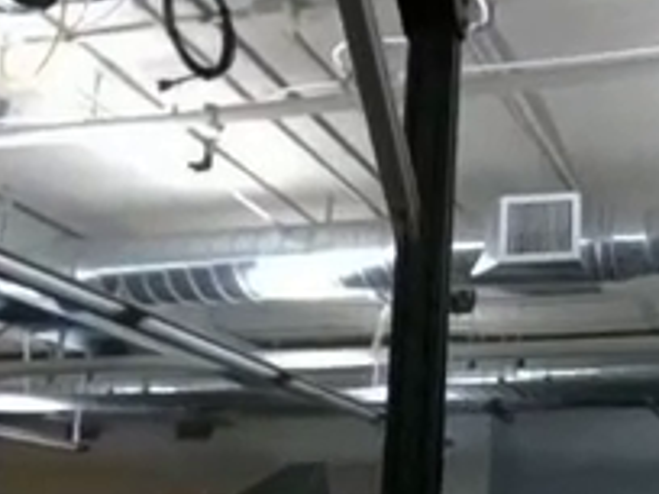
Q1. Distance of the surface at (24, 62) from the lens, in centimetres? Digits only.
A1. 373

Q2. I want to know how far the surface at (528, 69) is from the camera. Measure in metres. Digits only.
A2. 3.44

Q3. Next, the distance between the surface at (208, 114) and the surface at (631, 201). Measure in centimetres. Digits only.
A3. 176

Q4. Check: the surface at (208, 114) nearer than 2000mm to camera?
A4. no

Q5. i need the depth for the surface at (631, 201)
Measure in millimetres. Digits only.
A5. 4269

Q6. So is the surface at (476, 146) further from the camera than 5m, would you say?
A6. no

